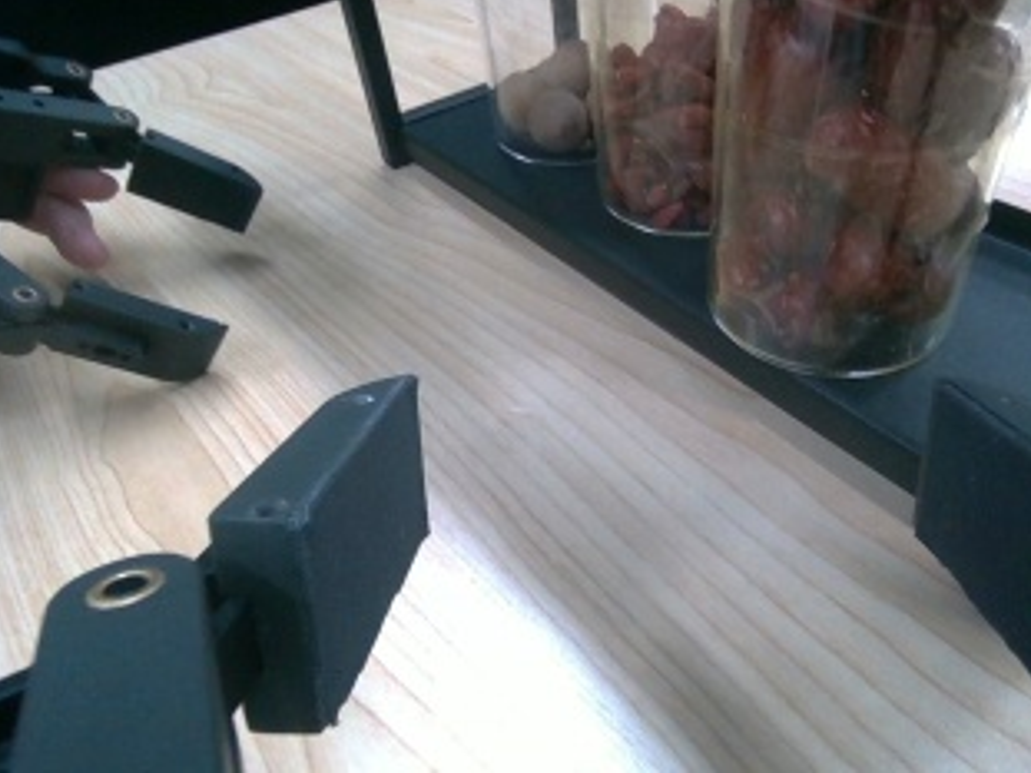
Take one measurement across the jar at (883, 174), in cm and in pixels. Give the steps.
True size: about 5.7 cm
Opposite edges: (721, 168), (996, 179)
Size in the image = sqrt((996 - 721)^2 + (179 - 168)^2) = 275 px
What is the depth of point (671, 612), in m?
0.155
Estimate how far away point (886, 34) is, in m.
0.126
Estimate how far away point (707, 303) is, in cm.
20.5
